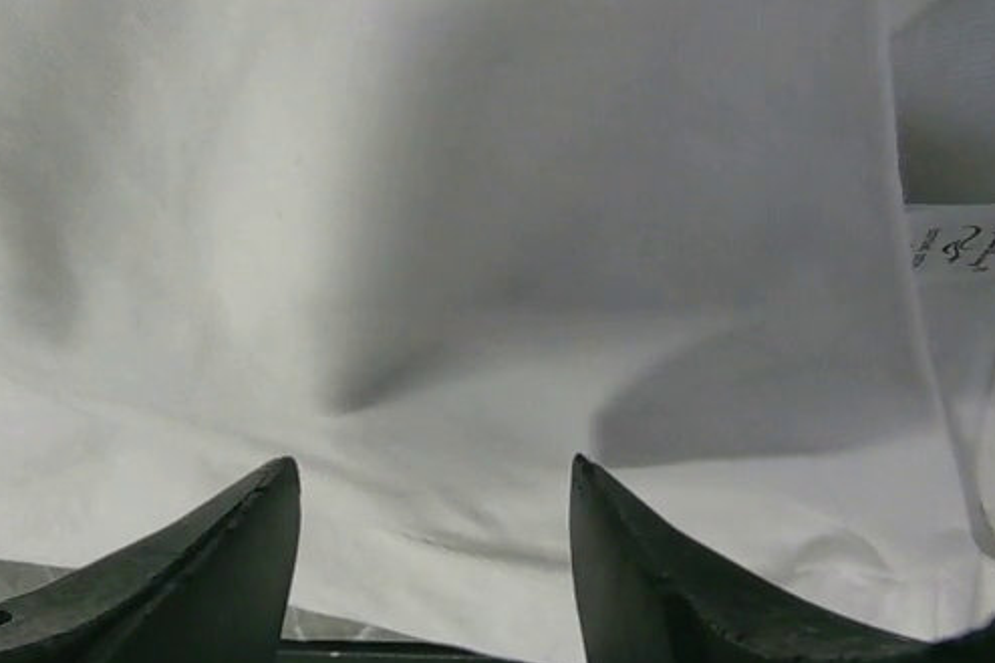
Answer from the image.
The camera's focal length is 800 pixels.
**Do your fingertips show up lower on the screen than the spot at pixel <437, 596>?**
no

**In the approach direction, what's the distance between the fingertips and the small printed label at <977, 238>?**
0.7 centimeters

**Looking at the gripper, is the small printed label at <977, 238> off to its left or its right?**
right

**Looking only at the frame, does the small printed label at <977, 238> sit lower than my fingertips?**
no

